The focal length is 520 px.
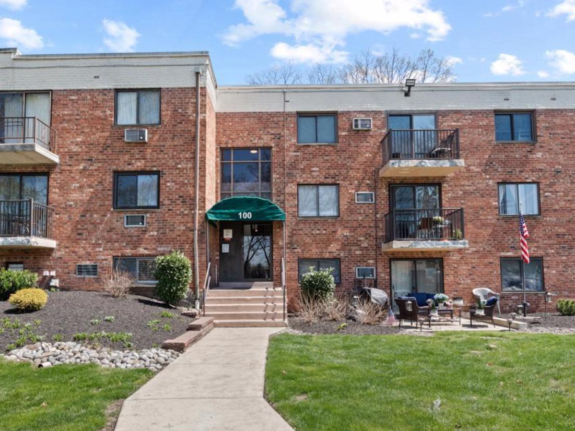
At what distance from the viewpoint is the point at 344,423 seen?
5.16 metres

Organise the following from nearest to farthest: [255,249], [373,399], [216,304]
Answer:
[373,399] → [216,304] → [255,249]

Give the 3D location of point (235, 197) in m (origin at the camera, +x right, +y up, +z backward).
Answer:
(-1.56, 0.54, -15.56)

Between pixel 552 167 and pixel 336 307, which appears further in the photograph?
pixel 552 167

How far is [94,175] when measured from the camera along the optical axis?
15.9 m

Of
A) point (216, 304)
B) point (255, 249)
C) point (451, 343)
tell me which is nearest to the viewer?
point (451, 343)

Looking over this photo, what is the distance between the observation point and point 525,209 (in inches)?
691

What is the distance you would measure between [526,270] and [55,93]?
16189 millimetres

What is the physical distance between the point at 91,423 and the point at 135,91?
12955 millimetres

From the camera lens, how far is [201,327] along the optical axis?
11.4m

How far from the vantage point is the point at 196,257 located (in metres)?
15.4

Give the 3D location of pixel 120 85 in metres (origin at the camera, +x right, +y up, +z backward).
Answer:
(-5.27, 4.11, -16.18)

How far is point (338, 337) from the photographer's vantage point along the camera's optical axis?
35.8 ft

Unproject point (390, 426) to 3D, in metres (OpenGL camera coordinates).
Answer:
(1.00, -2.06, -5.09)

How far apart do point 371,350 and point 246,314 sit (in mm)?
5440

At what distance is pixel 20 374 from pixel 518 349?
26.7ft

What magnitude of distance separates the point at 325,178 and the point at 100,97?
7.68 meters

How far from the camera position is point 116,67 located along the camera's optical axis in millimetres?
16191

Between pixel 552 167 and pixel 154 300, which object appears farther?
pixel 552 167

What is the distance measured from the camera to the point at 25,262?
15495 mm

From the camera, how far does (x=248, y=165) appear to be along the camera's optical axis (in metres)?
17.5

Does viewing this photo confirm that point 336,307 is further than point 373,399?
Yes

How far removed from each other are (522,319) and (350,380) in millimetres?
9145
